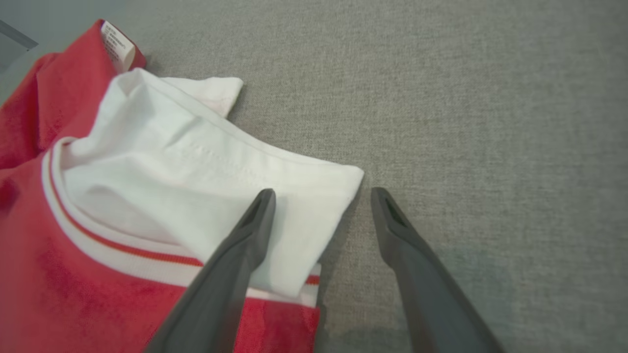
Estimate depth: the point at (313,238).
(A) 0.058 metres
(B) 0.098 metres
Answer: (B) 0.098 metres
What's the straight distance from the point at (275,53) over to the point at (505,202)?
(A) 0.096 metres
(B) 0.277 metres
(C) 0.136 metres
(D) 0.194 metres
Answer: (C) 0.136 metres
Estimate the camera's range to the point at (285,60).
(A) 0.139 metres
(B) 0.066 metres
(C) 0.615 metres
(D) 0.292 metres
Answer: (A) 0.139 metres
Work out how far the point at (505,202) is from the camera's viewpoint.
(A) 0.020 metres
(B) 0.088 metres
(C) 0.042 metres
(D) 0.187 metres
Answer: (B) 0.088 metres
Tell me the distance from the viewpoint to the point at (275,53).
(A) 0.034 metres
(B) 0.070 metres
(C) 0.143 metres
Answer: (C) 0.143 metres
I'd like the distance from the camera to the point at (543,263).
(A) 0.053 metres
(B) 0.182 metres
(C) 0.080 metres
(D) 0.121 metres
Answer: (C) 0.080 metres
